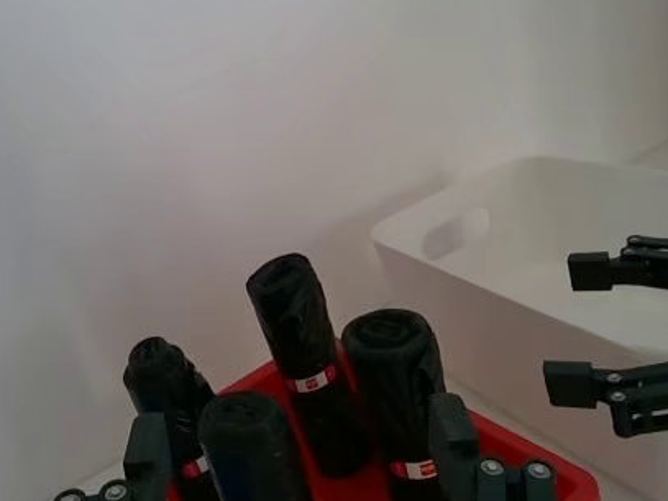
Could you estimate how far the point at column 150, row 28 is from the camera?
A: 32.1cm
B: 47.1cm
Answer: B: 47.1cm
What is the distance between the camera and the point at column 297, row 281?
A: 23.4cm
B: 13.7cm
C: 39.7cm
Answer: C: 39.7cm
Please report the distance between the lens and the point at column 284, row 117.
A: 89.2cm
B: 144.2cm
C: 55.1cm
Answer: C: 55.1cm
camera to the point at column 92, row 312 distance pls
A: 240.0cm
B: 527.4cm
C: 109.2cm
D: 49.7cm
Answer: D: 49.7cm
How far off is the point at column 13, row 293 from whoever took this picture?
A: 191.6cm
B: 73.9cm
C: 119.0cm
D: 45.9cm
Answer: D: 45.9cm
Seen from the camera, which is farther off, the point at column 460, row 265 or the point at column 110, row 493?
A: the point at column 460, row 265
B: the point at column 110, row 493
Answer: A: the point at column 460, row 265
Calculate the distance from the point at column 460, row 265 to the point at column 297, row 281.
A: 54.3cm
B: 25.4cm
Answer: B: 25.4cm
